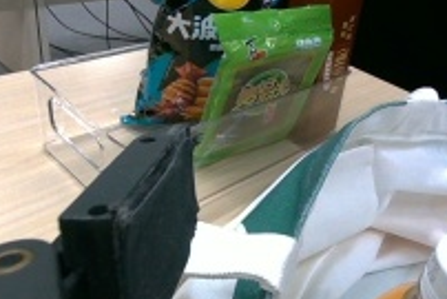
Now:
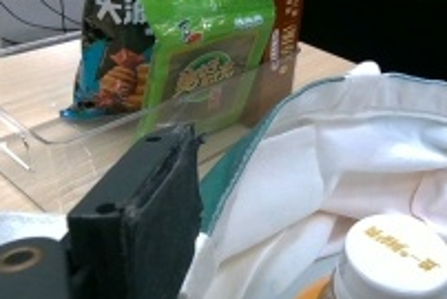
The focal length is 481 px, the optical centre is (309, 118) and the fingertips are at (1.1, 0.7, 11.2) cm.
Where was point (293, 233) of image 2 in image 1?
[344, 248]
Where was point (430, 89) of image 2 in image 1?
out of view
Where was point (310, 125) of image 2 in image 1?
[369, 145]
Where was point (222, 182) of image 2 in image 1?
[295, 193]
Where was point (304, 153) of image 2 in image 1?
[362, 172]
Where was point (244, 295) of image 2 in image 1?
out of view
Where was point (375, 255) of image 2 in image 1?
out of view
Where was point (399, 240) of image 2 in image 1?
out of view
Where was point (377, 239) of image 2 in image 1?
out of view
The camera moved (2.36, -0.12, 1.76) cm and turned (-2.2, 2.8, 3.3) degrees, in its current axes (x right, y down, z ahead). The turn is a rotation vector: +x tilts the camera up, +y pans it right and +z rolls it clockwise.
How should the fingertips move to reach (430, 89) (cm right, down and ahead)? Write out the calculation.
Match in image 1: out of view, so can't triangulate
Depth: about 33.1 cm
Right of the camera = (x - centre x) * depth / focal length = (430 - 309) * 33.1 / 481 = 8.3 cm
Down from the camera = (y - centre y) * depth / focal length = (89 - 118) * 33.1 / 481 = -2.0 cm
From the fingertips = (right, down, depth) - fingertips = (8.3, -2.0, 33.1) - (1.1, 0.7, 11.2) = (7.2, -2.7, 21.9) cm
Between the fingers? no
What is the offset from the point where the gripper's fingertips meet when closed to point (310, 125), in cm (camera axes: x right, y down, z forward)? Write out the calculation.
Match in image 1: (369, 145)
Lens distortion: small
Without the rotation = (369, 145) rotated by (2.2, -2.8, -3.3) degrees = (346, 124)
Shift in x = 346 - 310 = 36 px
Pixels from centre = 346 - 309 = 37 px
Depth = (focal length * move right - pixels from centre * move ahead) / shift = (481 * 2.36 - 37 * 1.76) / 36 = (1135.16 - 65.12) / 36 = 1070.04 / 36 = 29.7 cm
Right of the camera = (x - centre x) * depth / focal length = (310 - 309) * 29.7 / 481 = 0.1 cm
Down from the camera = (y - centre y) * depth / focal length = (125 - 118) * 29.7 / 481 = 0.4 cm
From the fingertips = (right, down, depth) - fingertips = (0.1, 0.4, 29.7) - (1.1, 0.7, 11.2) = (-1.0, -0.3, 18.5) cm
Between the fingers? no
